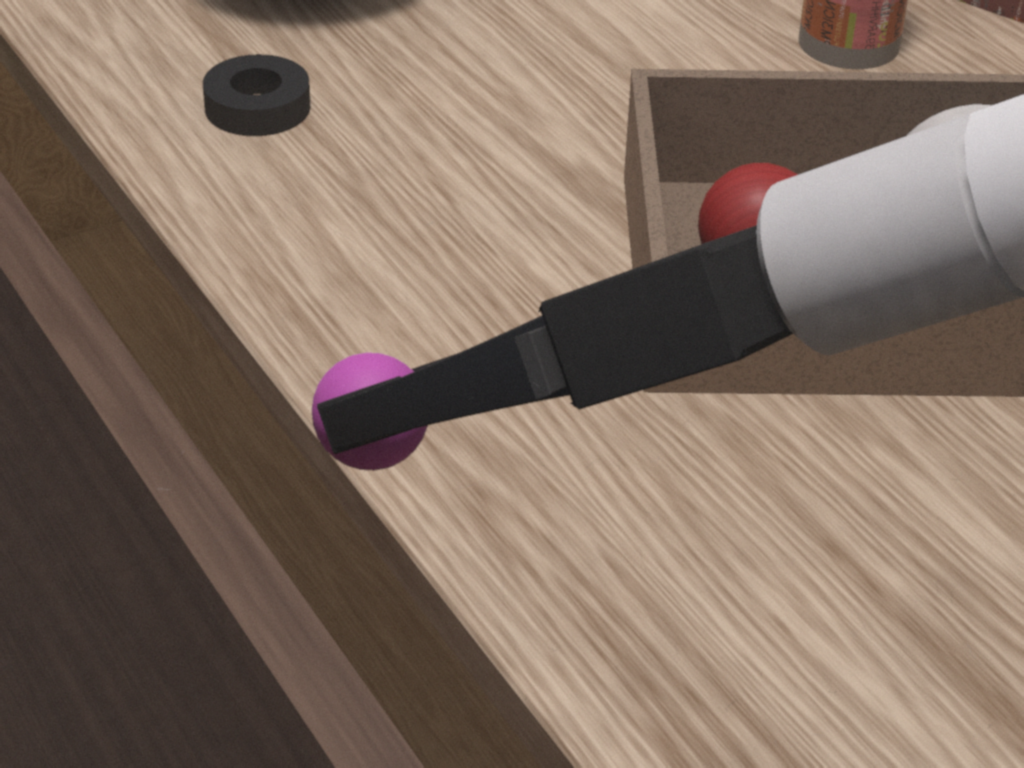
**Question:** Which would the camera see as farther away: the point at 865,88 or the point at 6,87?
**Answer:** the point at 6,87

**Question:** The point at 656,194 is how far from the camera? Round it. Write numbers in words.
**Answer:** one hundred seven centimetres

**Question:** Camera-to-point at 773,379 range? Round it. Write numbers in words.
**Answer:** one hundred six centimetres

**Question:** What depth does the camera see the point at 783,344 at? Round it. Write numbers in words.
**Answer:** one hundred five centimetres

